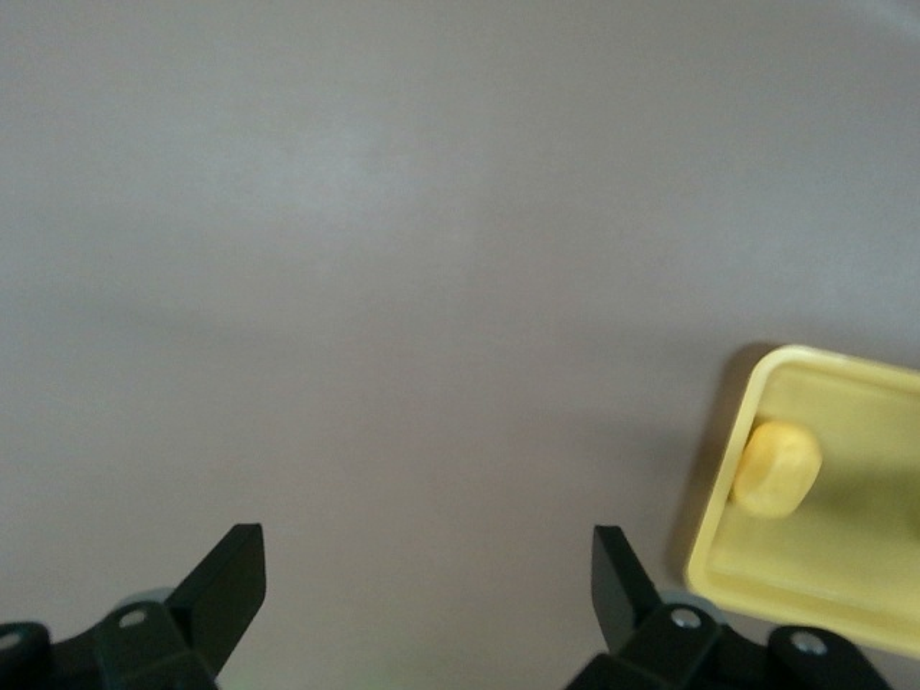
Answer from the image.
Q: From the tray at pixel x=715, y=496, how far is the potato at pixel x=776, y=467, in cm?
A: Around 6 centimeters, point to point.
